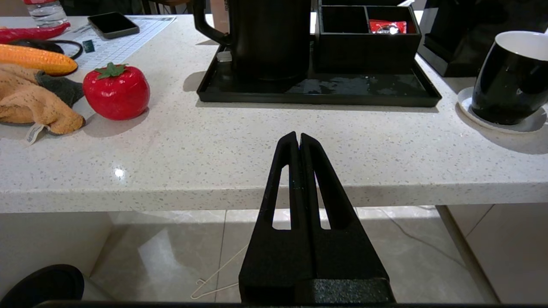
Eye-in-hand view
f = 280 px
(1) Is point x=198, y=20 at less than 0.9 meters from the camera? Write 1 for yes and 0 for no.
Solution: 1
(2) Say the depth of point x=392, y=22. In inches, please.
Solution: 20.0 inches
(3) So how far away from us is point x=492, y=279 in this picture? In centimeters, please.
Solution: 102.3 centimeters
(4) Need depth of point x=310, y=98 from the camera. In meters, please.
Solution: 0.419 meters
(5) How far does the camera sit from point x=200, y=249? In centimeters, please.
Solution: 124.0 centimeters
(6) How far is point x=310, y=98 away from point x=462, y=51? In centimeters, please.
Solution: 26.8 centimeters
